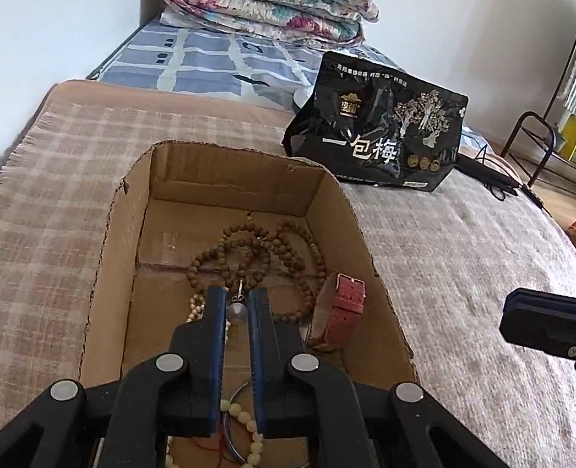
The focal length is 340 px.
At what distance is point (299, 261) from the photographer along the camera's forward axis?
28.2cm

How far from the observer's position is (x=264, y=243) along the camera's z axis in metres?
0.28

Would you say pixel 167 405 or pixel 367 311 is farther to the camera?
pixel 367 311

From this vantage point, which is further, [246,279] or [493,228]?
[493,228]

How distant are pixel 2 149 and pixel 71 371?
28.3 cm

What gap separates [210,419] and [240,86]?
613 mm

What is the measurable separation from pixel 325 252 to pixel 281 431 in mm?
229

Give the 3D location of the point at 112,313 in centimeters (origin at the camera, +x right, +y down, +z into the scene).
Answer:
(-10.1, 4.9, 17.6)

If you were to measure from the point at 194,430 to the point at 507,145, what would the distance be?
236.4cm

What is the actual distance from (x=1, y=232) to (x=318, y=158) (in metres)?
0.34

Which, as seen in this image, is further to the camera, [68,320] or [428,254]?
[428,254]

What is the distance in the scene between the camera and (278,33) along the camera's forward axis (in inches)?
38.53

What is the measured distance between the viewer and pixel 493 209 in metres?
0.51

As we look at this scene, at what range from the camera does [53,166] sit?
290 millimetres

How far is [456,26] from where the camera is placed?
146.3cm

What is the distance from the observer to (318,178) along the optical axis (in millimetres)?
309

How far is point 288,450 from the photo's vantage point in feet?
0.59

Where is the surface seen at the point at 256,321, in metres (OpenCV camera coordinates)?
(-0.009, 0.027, 0.102)

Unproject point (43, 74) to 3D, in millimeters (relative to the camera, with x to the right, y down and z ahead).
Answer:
(-330, -219, 338)

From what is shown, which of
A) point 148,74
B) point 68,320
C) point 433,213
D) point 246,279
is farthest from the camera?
point 148,74

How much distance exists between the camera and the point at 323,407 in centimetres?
6.9

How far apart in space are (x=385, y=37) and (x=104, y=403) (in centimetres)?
184.0

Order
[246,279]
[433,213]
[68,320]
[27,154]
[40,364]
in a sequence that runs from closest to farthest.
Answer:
[40,364] < [68,320] < [246,279] < [27,154] < [433,213]
